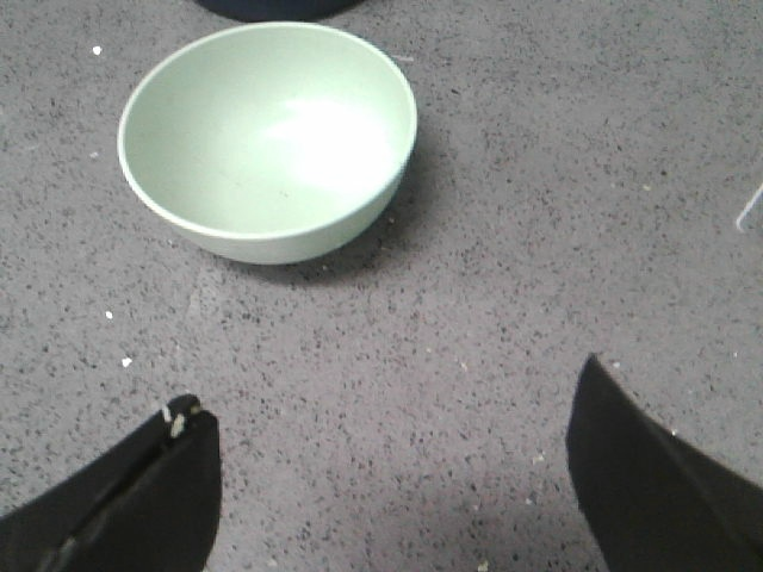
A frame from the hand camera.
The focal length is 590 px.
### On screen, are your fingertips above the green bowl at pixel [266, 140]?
No.

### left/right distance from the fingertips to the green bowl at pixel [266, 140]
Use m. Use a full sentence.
Taken left-right from the claw, the green bowl at pixel [266, 140] is located 0.067 metres left.

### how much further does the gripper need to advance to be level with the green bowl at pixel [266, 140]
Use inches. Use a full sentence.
Looking down the gripper's axis, the fingertips are behind the green bowl at pixel [266, 140] by 9.2 inches.

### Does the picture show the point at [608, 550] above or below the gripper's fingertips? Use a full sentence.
The point at [608, 550] appears below the gripper's fingertips in the picture.

